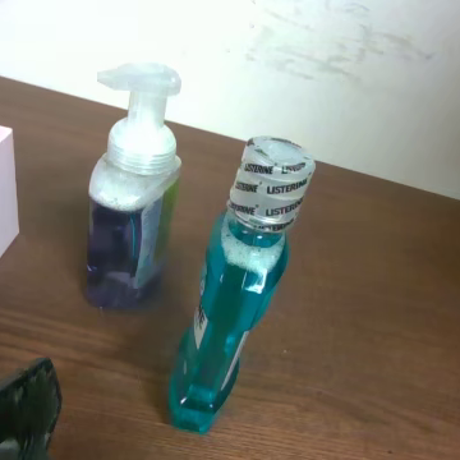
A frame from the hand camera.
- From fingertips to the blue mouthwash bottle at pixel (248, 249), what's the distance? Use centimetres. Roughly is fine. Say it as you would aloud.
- Nine centimetres
